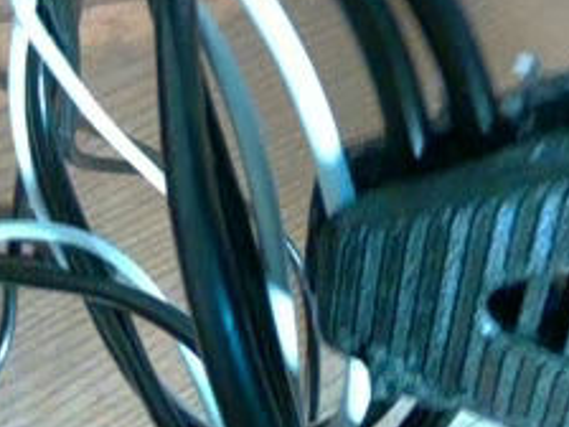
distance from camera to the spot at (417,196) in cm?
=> 7.4 cm
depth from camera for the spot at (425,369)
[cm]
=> 7.7 cm
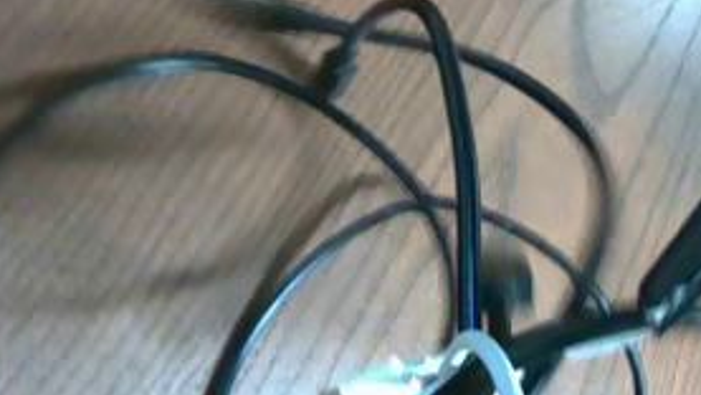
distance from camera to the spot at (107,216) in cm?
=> 23.2 cm
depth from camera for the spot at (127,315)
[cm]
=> 23.1 cm
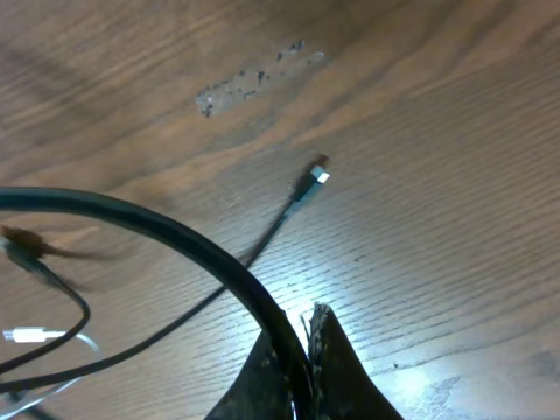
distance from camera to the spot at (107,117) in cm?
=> 24.2 cm
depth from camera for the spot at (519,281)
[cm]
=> 23.0 cm
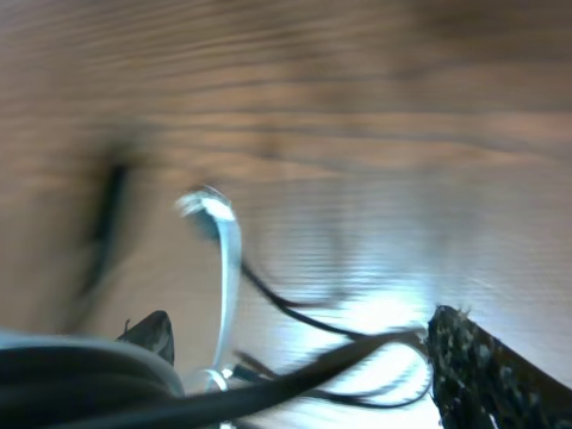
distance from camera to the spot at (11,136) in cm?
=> 33.1 cm
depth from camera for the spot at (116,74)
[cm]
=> 28.0 cm
